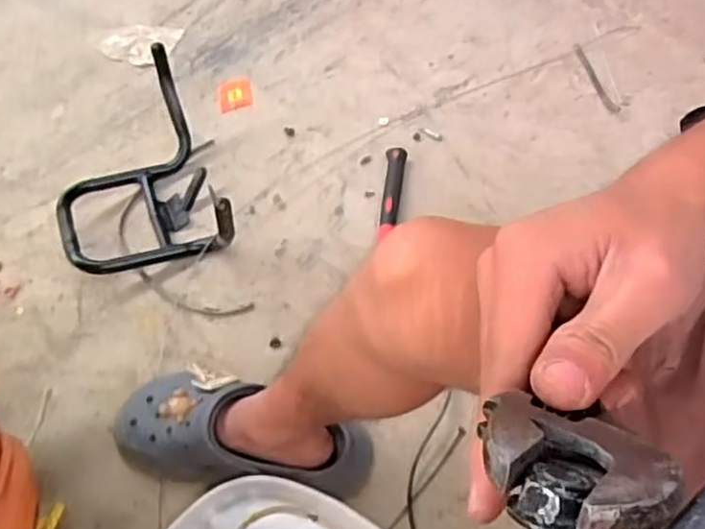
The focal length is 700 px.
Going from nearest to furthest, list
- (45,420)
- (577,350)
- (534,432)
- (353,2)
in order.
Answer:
(534,432), (577,350), (45,420), (353,2)

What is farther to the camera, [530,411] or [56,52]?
[56,52]

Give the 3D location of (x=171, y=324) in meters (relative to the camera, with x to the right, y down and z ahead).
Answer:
(-0.216, 0.071, 0.910)

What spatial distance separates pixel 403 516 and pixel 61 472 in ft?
1.217

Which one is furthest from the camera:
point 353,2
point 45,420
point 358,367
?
point 353,2

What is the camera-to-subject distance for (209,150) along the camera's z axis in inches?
42.16

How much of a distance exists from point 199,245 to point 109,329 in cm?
14.7

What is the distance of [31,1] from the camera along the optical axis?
1.416 metres

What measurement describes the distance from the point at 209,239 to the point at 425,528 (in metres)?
0.463

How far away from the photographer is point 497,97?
1.035m

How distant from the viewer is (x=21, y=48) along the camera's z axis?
4.292ft

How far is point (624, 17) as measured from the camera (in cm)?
109.3

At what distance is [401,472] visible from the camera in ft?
2.442

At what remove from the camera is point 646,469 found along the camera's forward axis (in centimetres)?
17.2

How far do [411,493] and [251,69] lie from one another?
721mm

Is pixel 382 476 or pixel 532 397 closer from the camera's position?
pixel 532 397

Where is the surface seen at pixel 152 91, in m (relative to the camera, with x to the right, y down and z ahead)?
(-0.316, -0.281, 1.181)

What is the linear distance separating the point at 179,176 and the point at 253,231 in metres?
0.164

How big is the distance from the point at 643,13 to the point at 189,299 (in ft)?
2.770

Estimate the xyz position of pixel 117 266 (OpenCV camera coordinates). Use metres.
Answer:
(-0.287, 0.000, 0.936)

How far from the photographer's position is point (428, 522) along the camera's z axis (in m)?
0.703

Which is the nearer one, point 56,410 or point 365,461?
point 365,461

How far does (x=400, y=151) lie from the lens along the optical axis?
0.976m
